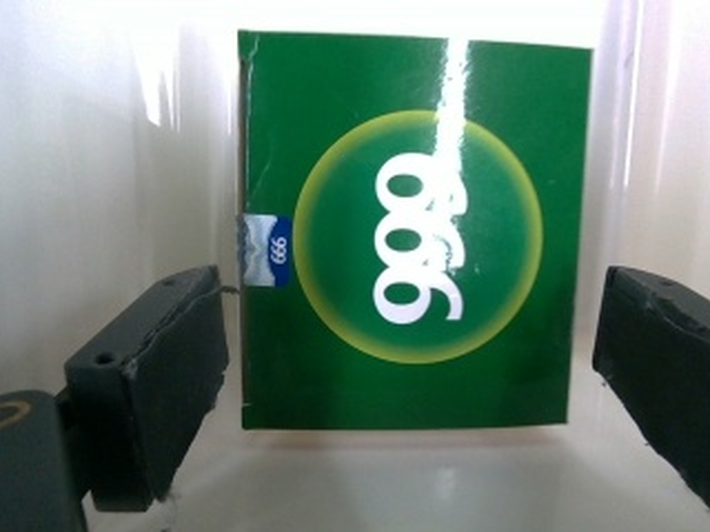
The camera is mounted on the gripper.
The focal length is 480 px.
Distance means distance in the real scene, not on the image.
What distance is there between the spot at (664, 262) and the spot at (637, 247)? 0.5 in
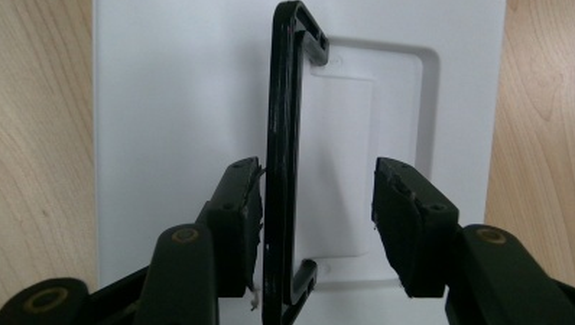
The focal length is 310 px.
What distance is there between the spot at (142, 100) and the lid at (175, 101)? 0.5 in
